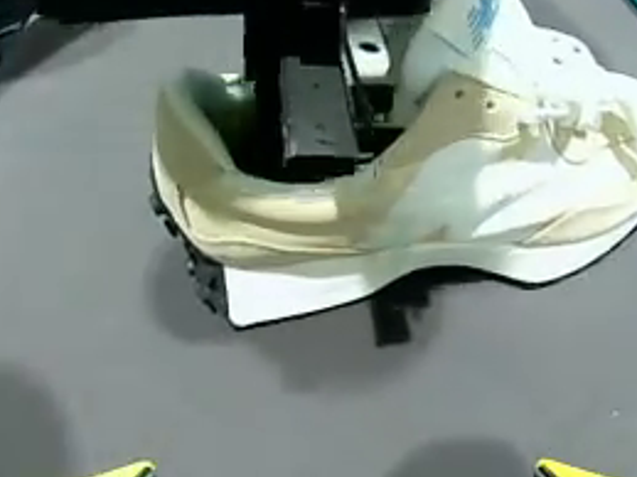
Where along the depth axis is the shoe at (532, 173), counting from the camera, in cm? 22 centimetres
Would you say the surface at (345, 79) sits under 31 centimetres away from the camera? yes
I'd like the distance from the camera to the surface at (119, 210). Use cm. 31 centimetres
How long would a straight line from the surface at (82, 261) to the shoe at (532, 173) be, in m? 0.25 metres
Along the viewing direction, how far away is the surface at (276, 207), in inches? 8 inches
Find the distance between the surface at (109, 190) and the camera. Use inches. 13 inches
